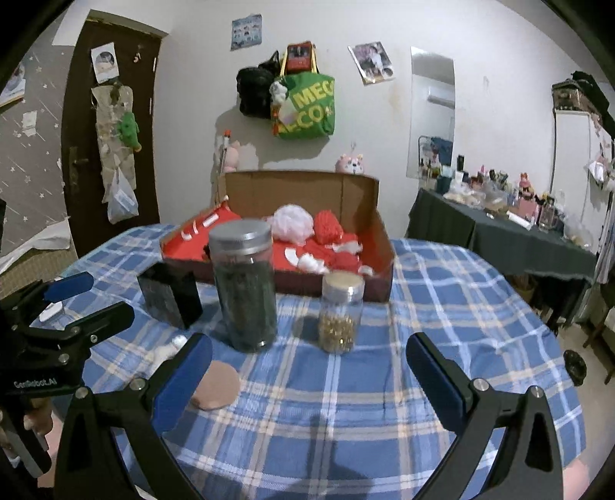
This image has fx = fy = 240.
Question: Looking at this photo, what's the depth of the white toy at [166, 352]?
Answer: 20.5 centimeters.

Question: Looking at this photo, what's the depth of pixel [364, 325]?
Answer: 27.1 centimeters.

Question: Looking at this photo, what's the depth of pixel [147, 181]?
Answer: 132.5 centimeters.

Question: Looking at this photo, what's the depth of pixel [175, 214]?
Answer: 153.2 centimeters.

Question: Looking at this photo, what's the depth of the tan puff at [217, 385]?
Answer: 18.2 centimeters.

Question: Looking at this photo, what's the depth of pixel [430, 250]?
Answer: 47.1 centimeters.

